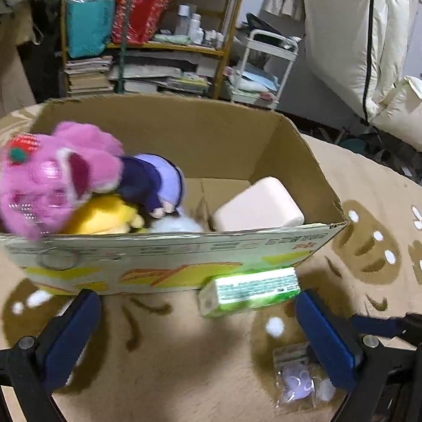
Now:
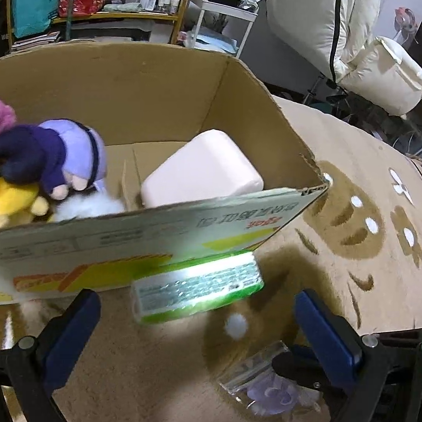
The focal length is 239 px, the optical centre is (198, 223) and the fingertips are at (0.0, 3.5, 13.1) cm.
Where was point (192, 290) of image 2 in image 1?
[253, 289]
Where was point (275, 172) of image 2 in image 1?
[313, 212]
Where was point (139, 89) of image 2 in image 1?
[213, 137]
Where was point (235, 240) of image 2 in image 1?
[284, 257]
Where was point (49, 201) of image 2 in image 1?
[146, 218]
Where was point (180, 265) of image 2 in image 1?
[244, 272]
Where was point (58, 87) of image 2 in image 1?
[149, 127]
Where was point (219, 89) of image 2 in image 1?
[271, 140]
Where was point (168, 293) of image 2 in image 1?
[237, 290]
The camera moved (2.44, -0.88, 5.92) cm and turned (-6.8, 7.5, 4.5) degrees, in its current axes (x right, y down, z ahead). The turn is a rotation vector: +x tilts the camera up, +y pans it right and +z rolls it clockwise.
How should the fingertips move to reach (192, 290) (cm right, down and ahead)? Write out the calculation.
Match in image 1: (253, 289)
Lens distortion: too large to triangulate
Depth ≈ 12.4 cm
Right of the camera = (x − centre x) × depth ÷ focal length = (192 − 198) × 12.4 ÷ 239 = -0.3 cm
Down from the camera = (y − centre y) × depth ÷ focal length = (290 − 223) × 12.4 ÷ 239 = 3.5 cm
Offset = (right, down, depth) − fingertips = (-0.3, 3.5, 12.4) − (0.0, 3.5, 13.1) = (-0.3, 0.0, -0.7) cm
If I closed now, would that point be between the fingertips? yes
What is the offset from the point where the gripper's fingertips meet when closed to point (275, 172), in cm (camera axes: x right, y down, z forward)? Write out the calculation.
Match in image 1: (313, 212)
Lens distortion: too large to triangulate
Depth ≈ 14.7 cm
Right of the camera ≈ 5.0 cm
Down from the camera ≈ -3.3 cm
Offset = (right, down, depth) − fingertips = (5.0, -3.3, 14.7) − (0.0, 3.5, 13.1) = (5.0, -6.8, 1.6) cm
If I closed now, would that point be between the fingertips? no
